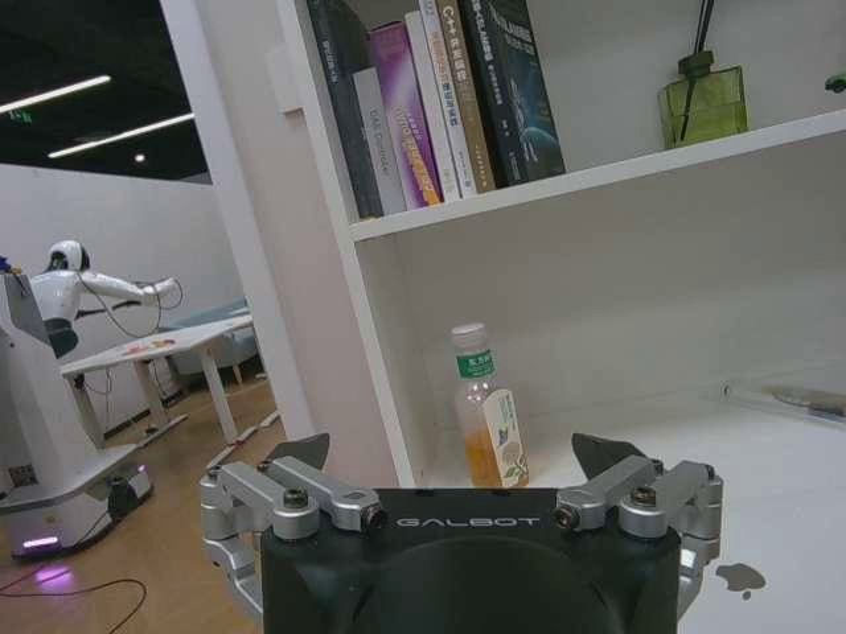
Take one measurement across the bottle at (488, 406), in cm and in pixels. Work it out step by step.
Physical span ≈ 6.6 cm
Endpoints: (456, 413), (513, 401)
Span in pixels = √((513 - 456)² + (413 - 401)²) = 58 px
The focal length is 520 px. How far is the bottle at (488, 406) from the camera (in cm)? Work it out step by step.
Distance = focal length · physical span / span in pixels = 520 · 6.6 / 58 = 59.2 cm
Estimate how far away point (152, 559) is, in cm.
210.3
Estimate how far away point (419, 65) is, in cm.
55.5
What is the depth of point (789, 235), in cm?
70.6
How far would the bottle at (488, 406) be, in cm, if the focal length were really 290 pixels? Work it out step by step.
Distance = focal length · physical span / span in pixels = 290 · 6.6 / 58 = 33.0 cm
